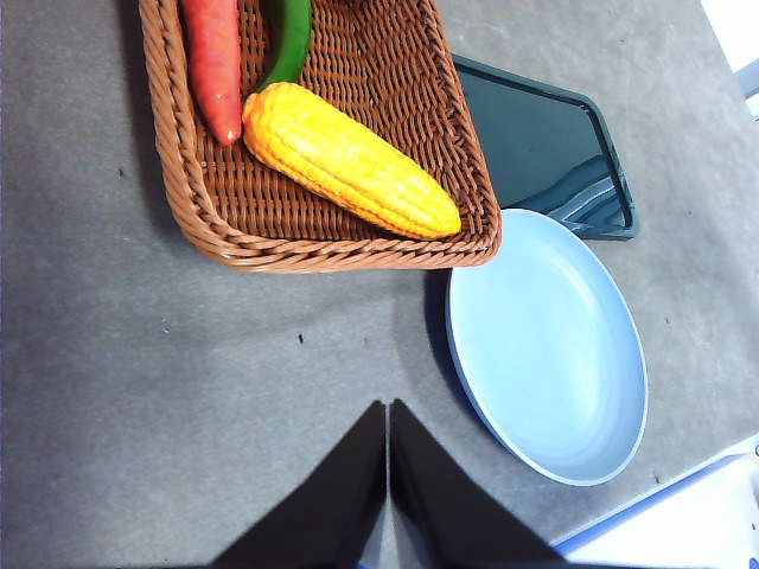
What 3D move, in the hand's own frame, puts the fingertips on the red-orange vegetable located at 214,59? Roughly 0.094 meters left, 0.083 meters up and 0.206 meters forward.
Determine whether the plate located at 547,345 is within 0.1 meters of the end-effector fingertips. no
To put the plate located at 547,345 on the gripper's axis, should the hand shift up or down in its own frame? In the end effector's frame, pointing straight at the plate located at 547,345 requires the gripper to move down.
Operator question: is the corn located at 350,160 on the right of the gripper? no
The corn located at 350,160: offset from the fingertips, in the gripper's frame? In the tool frame, the offset from the fingertips to the corn located at 350,160 is 0.022 meters left, 0.032 meters up and 0.193 meters forward.
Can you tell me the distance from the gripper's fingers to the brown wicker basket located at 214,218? I estimate 0.146 meters.
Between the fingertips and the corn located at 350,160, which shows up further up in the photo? In the photo, the corn located at 350,160 appears further up.
